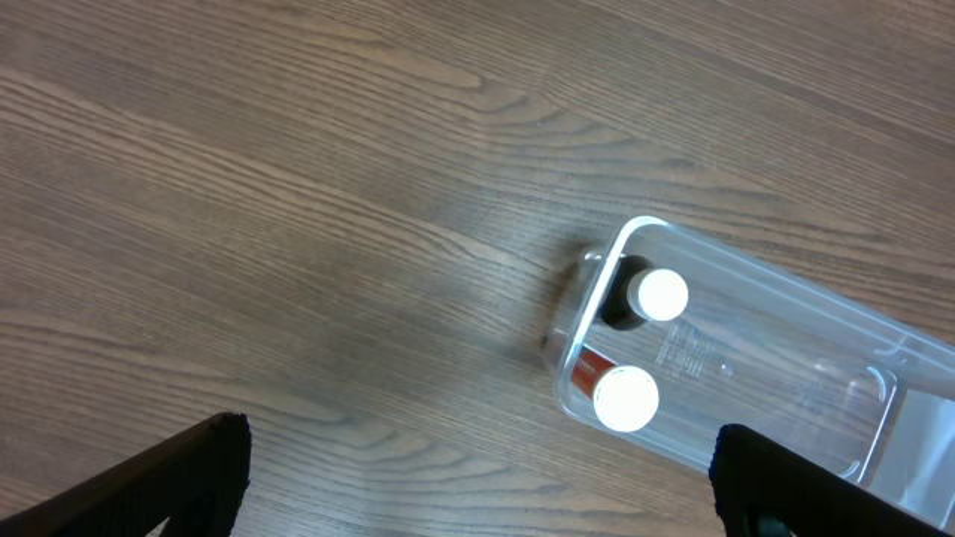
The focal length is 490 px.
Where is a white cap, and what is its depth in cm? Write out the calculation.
Pixel: (624, 390)
Endpoints: (593, 399), (658, 399)
Size in pixels = 658 - 593 = 65 px
Real size: about 3.4 cm
Distance from the camera = focal length * real size / size in pixels = 490 * 3.4 / 65 = 25.6 cm
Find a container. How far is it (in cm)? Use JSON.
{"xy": [778, 358], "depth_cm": 40.2}
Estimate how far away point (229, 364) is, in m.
0.365
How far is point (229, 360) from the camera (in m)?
0.365
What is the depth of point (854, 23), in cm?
40.8
